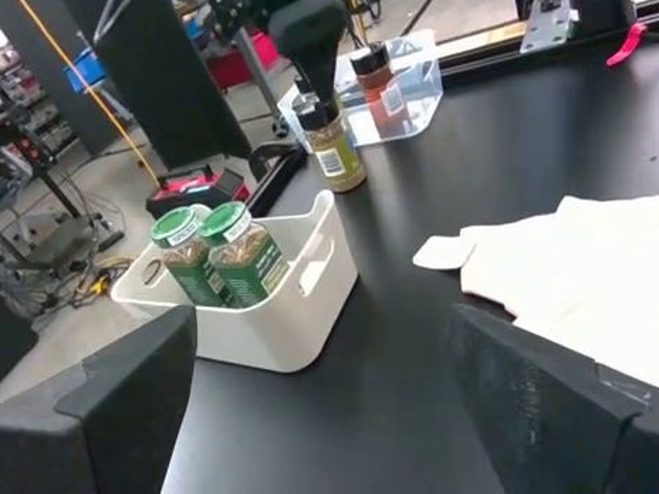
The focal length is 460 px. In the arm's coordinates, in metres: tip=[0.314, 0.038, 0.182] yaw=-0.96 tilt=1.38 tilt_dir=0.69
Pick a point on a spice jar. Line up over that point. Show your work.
Spice jar: pixel (250, 264)
Where the gripper would land: below the image
Gap right in the image ≈ -0.085 m
Gap up in the image ≈ 0.218 m
Image right, in the arm's axes = (cos(yaw), sin(yaw)) = (cos(-0.96), sin(-0.96)) = (0.574, -0.819)
Image up, in the arm's axes = (-sin(yaw), cos(yaw)) = (0.819, 0.574)
Move = gap right × image right + gap up × image up = -0.085 × (0.574, -0.819) + 0.218 × (0.819, 0.574) = (0.130, 0.195) m
Goal = tip + move = (0.314, 0.038) + (0.130, 0.195) = (0.444, 0.233) m
Length of the move = √(0.130² + 0.195²) = 0.234 m
Lined up to begin with (within 0.02 m)? 0.234 ≥ 0.02, so no
